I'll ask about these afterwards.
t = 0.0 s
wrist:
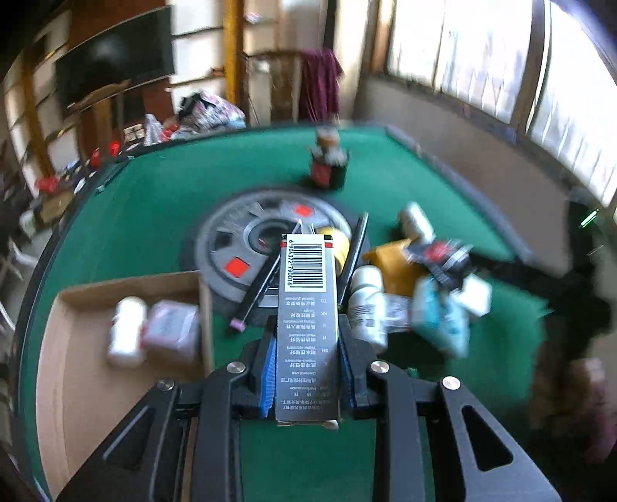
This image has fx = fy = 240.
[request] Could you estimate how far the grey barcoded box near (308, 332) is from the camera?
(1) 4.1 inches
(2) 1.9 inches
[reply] 1
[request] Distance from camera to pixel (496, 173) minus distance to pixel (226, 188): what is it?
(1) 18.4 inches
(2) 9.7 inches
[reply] 1
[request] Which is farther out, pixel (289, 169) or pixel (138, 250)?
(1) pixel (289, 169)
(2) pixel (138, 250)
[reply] 1
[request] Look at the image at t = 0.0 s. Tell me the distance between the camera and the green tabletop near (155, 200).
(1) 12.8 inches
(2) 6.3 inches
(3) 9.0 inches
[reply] 1
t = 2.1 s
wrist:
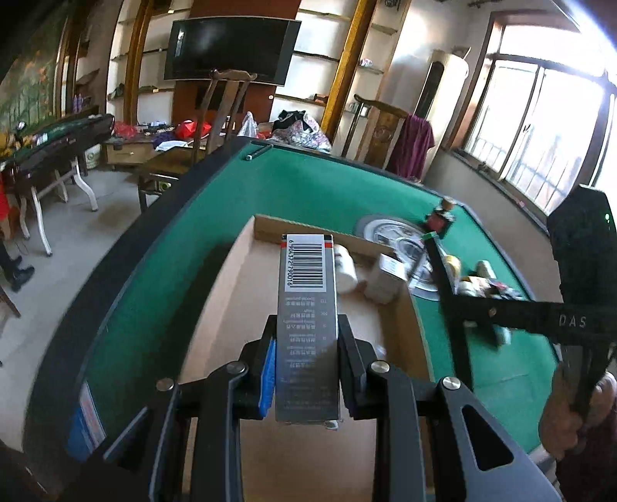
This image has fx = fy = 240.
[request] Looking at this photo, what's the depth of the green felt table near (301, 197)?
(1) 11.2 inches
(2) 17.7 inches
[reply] 2
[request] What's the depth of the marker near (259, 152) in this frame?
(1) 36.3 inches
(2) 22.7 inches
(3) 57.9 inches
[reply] 2
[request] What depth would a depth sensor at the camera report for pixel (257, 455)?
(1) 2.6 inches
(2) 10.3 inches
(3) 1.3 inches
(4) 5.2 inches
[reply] 4
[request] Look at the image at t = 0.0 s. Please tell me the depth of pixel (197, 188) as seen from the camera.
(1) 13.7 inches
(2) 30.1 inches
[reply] 1
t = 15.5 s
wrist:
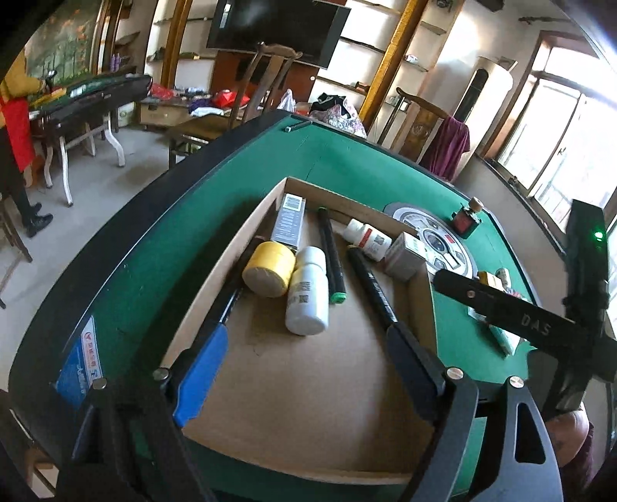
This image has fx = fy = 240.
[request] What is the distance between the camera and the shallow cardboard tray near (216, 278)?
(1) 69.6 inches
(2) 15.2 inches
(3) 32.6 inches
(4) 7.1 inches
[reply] 4
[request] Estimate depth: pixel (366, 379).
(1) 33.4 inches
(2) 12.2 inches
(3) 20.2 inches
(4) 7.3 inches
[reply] 4
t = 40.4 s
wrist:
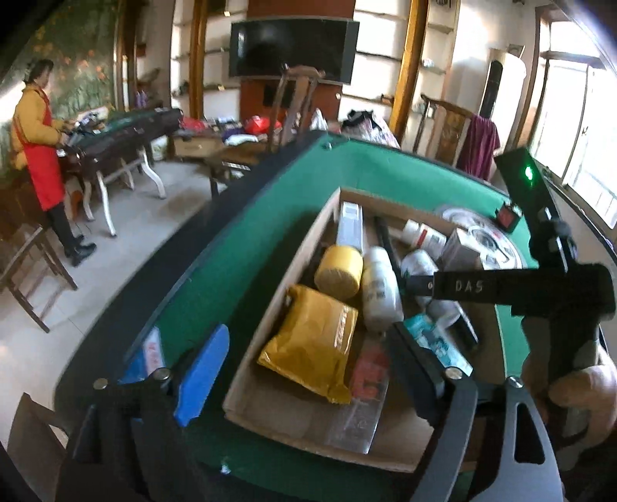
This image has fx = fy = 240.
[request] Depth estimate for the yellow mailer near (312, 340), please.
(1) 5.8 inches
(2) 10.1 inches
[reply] 1
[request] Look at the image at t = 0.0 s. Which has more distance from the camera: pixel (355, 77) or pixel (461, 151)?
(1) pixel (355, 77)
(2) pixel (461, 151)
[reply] 1
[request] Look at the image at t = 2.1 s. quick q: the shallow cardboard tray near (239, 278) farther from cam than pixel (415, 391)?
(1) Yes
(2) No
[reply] 1
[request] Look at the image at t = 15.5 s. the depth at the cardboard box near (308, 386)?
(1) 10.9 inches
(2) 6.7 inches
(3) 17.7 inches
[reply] 2
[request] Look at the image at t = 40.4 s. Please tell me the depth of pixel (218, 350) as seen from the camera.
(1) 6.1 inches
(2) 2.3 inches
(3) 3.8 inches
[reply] 3
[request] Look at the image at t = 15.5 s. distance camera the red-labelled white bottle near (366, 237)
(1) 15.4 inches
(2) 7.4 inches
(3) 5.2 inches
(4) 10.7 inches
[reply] 4
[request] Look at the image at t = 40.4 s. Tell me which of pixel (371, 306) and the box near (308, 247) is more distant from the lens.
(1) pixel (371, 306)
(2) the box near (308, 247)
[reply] 2
